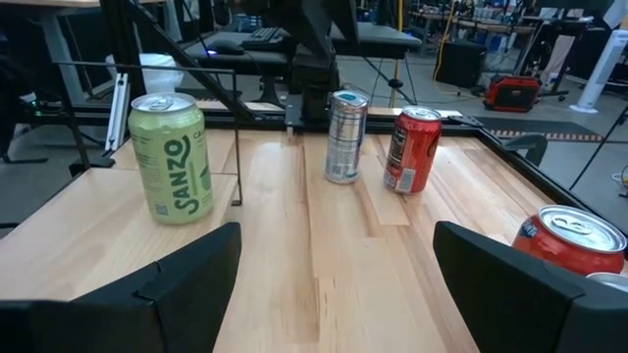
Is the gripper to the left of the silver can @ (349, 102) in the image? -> yes
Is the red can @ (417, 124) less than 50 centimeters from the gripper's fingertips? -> yes
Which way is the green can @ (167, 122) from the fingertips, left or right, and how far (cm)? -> Just about 13.5 centimeters to the left.
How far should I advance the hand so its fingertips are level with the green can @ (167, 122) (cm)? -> The green can @ (167, 122): 17.8 centimeters.
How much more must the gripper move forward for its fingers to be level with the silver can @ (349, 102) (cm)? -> Approximately 35.8 centimeters.
